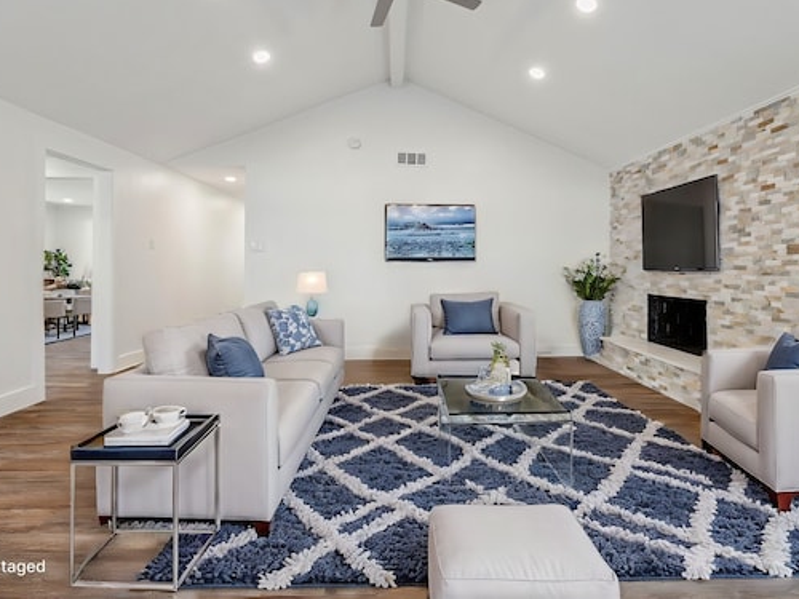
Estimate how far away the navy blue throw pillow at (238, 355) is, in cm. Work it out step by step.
Opposite edges: (205, 360), (260, 360)
Actual size ≈ 28.7 cm
Size in pixels = 260 - 205 = 55 px
Focal length ≈ 460 px
Depth = focal length · actual size / size in pixels = 460 · 28.7 / 55 = 240.0 cm
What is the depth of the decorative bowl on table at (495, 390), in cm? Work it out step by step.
Opposite edges: (465, 391), (527, 392)
Actual size ≈ 37.6 cm
Size in pixels = √((527 - 465)² + (392 - 391)²) = 62 px
Depth = focal length · actual size / size in pixels = 460 · 37.6 / 62 = 279.0 cm
